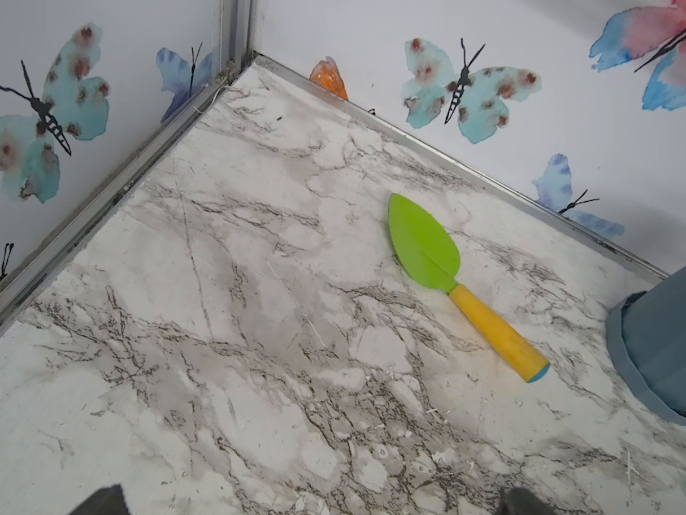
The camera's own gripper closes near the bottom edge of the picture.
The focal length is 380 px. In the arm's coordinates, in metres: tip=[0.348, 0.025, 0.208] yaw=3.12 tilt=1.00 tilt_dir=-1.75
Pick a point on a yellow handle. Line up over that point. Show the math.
Yellow handle: at (512, 346)
Spot straight below the gripper: (236, 511)
Error right in the picture ≈ 0.233 m
Error up in the picture ≈ 0.122 m
Picture right, in the arm's axes = (cos(yaw), sin(yaw)) = (cos(3.12), sin(3.12)) = (-1.000, 0.022)
Picture up, in the arm's axes = (-sin(yaw), cos(yaw)) = (-0.022, -1.000)
Move = error right × picture right + error up × picture up = 0.233 × (-1.000, 0.022) + 0.122 × (-0.022, -1.000) = (-0.236, -0.117) m
Target = tip + move = (0.348, 0.025) + (-0.236, -0.117) = (0.112, -0.092) m
Length of the move = √((-0.236)² + (-0.117)²) = 0.263 m
Already lined up (within 0.02 m)? 0.263 ≥ 0.02, so no
